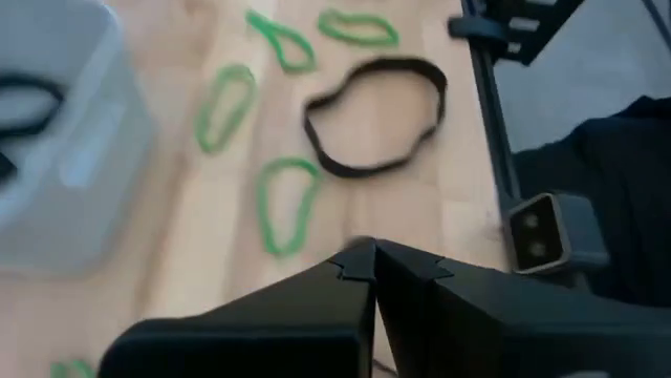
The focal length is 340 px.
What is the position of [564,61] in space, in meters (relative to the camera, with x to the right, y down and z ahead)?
(1.152, -0.667, 1.710)

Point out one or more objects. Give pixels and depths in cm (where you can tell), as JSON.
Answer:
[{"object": "dark band", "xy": [377, 117]}, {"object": "bin", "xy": [63, 169], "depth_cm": 15.1}]

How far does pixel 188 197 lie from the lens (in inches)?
8.62

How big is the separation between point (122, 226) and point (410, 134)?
209 millimetres

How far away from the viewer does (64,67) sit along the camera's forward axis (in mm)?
209

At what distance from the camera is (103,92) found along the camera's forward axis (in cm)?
16.7

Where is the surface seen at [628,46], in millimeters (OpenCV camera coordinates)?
(1589, -797, 1840)

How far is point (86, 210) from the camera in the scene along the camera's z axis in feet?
0.576

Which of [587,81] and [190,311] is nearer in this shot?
[190,311]

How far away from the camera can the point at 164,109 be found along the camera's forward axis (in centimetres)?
24.5

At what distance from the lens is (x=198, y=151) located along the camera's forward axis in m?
0.234

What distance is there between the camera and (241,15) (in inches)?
11.67

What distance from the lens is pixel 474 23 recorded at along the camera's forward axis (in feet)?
1.070

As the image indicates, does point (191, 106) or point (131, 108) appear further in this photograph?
point (191, 106)

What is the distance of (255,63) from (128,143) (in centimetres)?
12.0

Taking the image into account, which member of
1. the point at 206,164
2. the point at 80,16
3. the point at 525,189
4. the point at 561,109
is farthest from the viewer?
the point at 561,109

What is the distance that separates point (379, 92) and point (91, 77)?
0.638 ft

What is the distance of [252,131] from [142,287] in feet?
0.402
